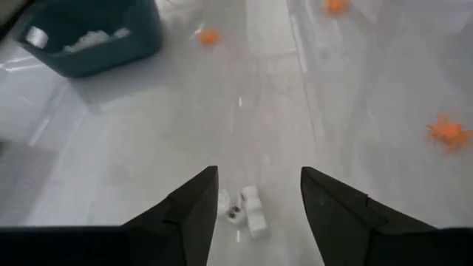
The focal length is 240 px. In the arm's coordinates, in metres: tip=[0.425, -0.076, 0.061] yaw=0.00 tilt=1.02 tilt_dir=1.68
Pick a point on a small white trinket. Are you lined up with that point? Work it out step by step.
Small white trinket: pixel (250, 210)
Spot straight below the gripper: (270, 219)
Error right in the picture: about -0.013 m
Error up in the picture: about 0.005 m
Picture right, in the arm's axes = (cos(yaw), sin(yaw)) = (cos(0.00), sin(0.00)) = (1.000, 0.000)
Picture up, in the arm's axes = (-sin(yaw), cos(yaw)) = (0.000, 1.000)
Move = error right * picture right + error up * picture up = -0.013 * (1.000, 0.000) + 0.005 * (0.000, 1.000) = (-0.013, 0.005) m
New position = tip + move = (0.425, -0.076) + (-0.013, 0.005) = (0.412, -0.071) m
Distance to move = sqrt((-0.013)^2 + 0.005^2) = 0.014 m
Lined up (within 0.02 m)? 0.014 < 0.02, so yes
